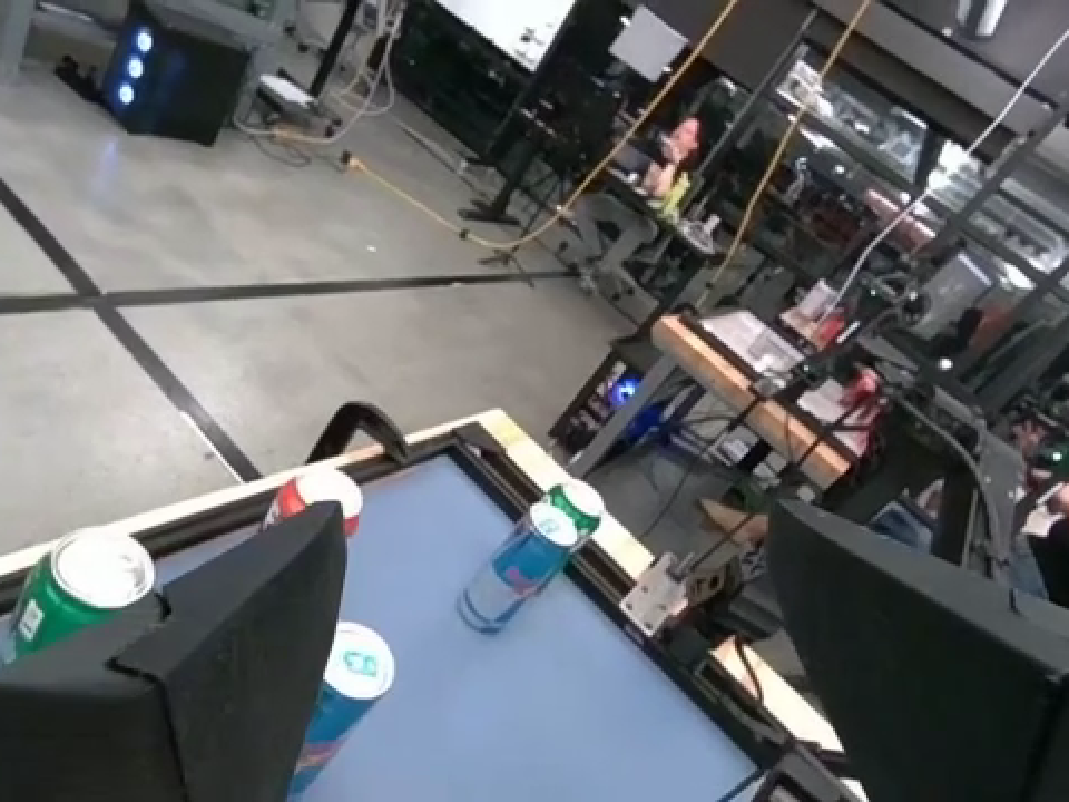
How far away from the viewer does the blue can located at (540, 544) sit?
About 0.658 metres
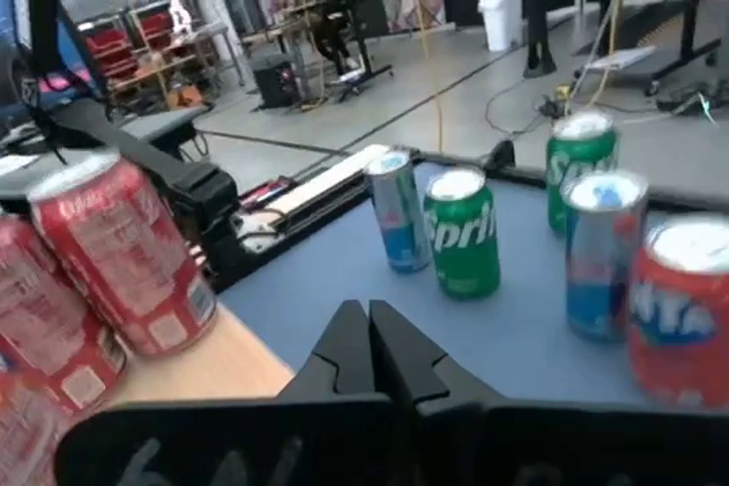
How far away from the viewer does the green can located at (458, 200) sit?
About 0.391 metres
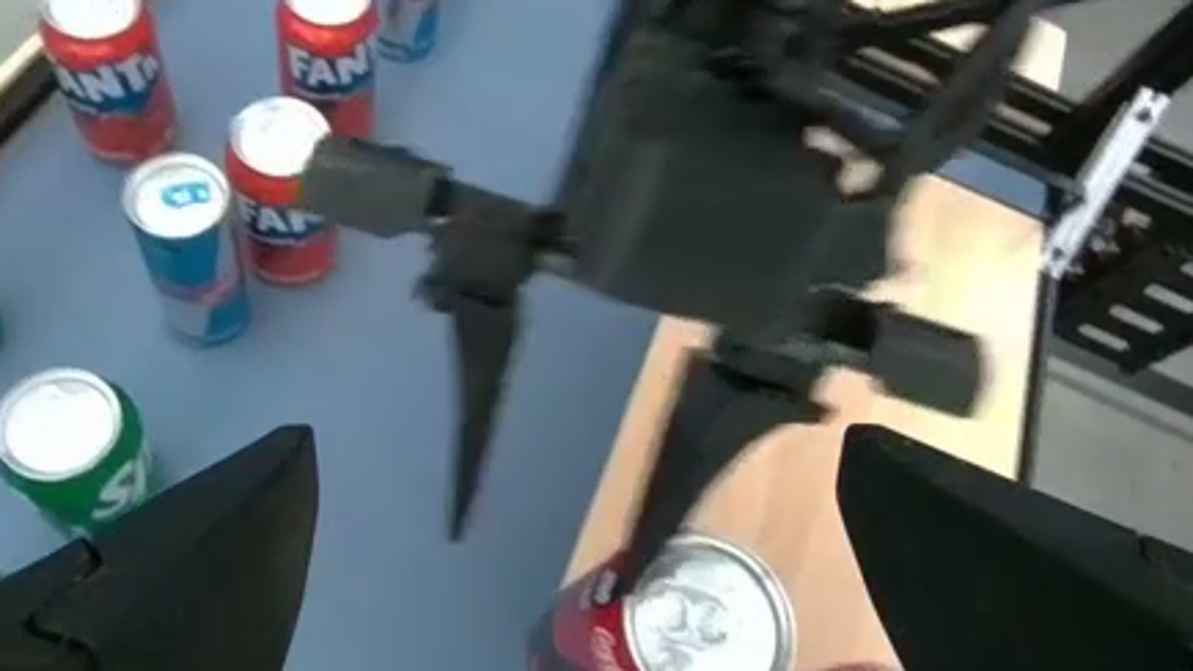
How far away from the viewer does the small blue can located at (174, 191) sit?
About 0.465 metres
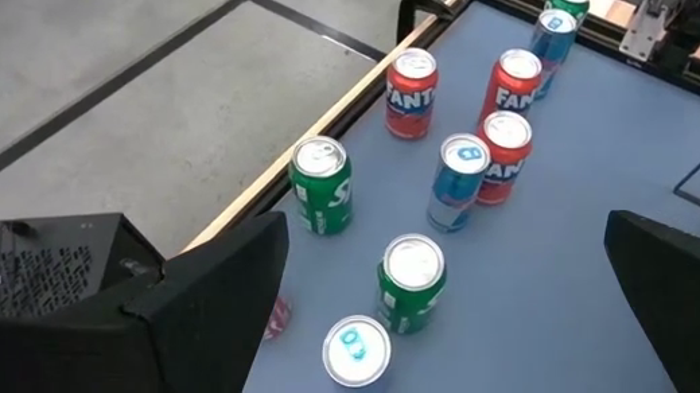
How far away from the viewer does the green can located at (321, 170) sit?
About 0.454 metres
